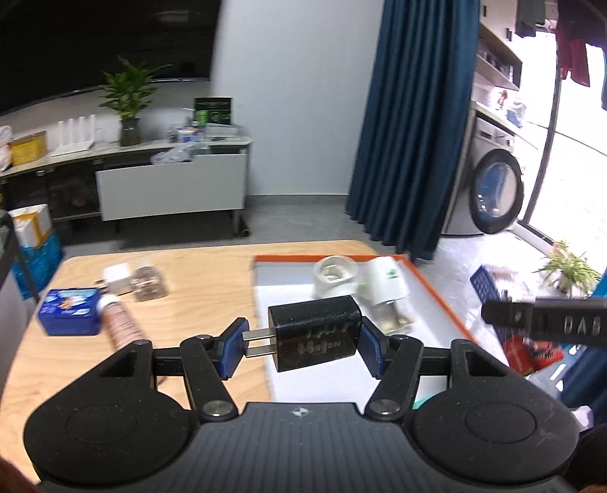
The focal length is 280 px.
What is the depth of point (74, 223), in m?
1.111
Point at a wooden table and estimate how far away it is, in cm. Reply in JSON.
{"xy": [197, 273], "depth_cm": 39.6}
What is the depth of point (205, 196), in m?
1.052
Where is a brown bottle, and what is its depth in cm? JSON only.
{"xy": [121, 322], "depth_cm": 25.3}
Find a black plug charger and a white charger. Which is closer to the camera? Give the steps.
Black plug charger: pixel (315, 332), depth ≈ 12.5 cm
White charger: pixel (116, 277), depth ≈ 31.6 cm
Depths: 12.5 < 31.6
Closer: black plug charger
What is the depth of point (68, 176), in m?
0.863
